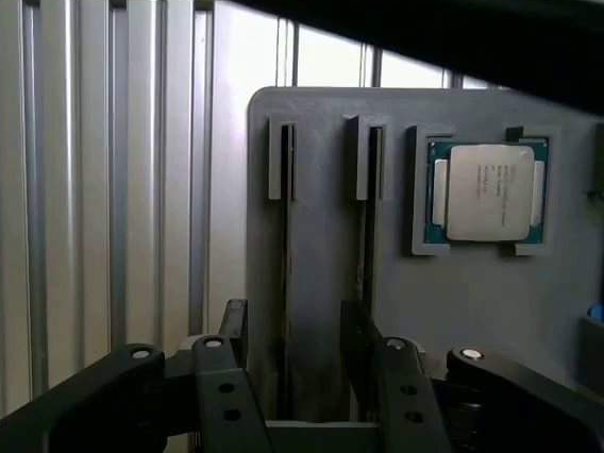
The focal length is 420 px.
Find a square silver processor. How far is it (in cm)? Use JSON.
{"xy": [489, 175], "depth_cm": 18.1}
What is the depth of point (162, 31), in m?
0.20
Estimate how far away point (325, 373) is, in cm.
20.1
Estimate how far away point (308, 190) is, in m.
0.20
